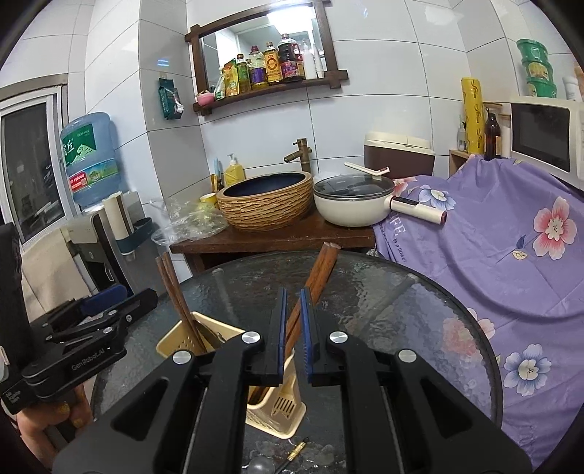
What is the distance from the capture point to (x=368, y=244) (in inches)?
26.38

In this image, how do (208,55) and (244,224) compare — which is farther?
(208,55)

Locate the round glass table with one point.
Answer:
(401, 310)

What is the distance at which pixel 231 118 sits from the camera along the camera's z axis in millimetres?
1008

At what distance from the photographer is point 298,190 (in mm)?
760

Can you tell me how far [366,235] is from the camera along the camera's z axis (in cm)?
67.3

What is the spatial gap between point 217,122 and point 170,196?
0.474 m

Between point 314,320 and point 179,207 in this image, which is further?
point 179,207

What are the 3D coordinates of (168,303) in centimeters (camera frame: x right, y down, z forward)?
(-32.4, 17.8, 50.7)

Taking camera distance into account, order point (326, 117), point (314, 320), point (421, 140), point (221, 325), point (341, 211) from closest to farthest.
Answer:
1. point (314, 320)
2. point (221, 325)
3. point (341, 211)
4. point (421, 140)
5. point (326, 117)

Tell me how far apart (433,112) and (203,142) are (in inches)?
47.37

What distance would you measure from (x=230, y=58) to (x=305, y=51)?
0.409m

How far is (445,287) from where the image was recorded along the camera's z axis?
0.503 meters

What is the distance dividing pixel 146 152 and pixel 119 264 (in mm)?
474

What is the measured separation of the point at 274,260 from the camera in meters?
0.633

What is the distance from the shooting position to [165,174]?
32.50 inches

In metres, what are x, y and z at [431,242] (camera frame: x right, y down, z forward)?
(0.407, 0.019, 0.570)

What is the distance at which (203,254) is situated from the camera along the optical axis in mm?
886
